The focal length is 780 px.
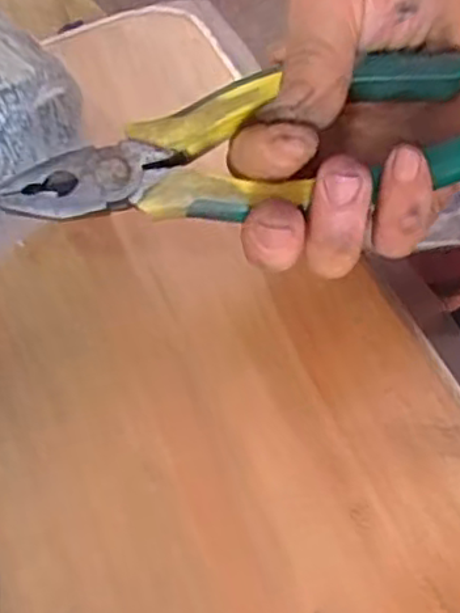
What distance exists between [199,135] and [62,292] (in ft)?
0.320

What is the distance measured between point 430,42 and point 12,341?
189 millimetres

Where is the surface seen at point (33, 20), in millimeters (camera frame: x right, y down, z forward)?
(-105, -156, 446)

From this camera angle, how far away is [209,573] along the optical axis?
9.73 inches

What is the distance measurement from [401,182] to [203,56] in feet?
0.601

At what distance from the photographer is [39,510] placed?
0.267 meters

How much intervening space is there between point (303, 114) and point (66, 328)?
13.5 cm

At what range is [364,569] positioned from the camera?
9.49 inches

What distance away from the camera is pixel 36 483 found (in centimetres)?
27.2

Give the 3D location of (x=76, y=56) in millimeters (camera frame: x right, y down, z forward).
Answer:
(-71, -119, 389)

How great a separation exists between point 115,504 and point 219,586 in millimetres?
45

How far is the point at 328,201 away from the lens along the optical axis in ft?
0.768

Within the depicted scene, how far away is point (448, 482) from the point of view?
0.824ft

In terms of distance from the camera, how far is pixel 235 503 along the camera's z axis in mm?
260

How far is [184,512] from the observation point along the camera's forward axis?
0.260 m

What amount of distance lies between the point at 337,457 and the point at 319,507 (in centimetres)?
1.9

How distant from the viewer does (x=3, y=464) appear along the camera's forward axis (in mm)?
278

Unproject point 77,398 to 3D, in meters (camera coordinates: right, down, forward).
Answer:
(-0.054, 0.034, 0.292)
